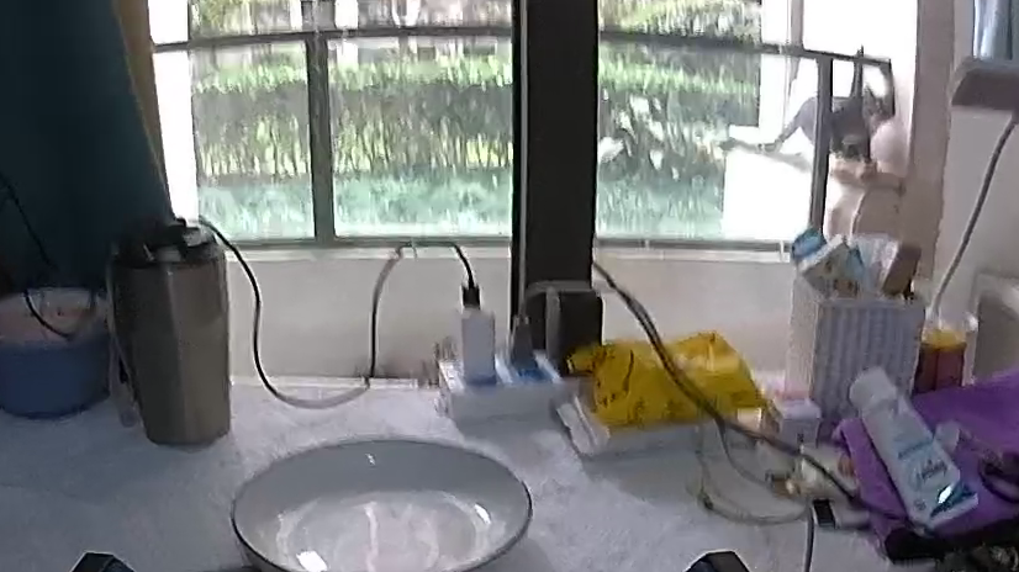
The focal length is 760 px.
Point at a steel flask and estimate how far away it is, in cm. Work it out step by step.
Location: (172, 339)
Edge pixels: (164, 222), (180, 448)
Size in pixels = sqrt((180 - 164)**2 + (448 - 222)**2) = 227 px
Physical size ~ 17.8 cm
Distance from the camera = focal length * physical size / size in pixels = 760 * 17.8 / 227 = 59.6 cm
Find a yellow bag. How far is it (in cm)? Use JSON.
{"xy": [655, 381], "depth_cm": 53.3}
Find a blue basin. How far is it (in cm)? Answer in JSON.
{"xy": [36, 358], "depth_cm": 57.3}
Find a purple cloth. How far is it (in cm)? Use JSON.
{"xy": [987, 450], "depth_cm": 41.3}
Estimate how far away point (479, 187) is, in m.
2.158
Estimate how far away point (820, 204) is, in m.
2.062
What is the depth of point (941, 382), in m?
0.507
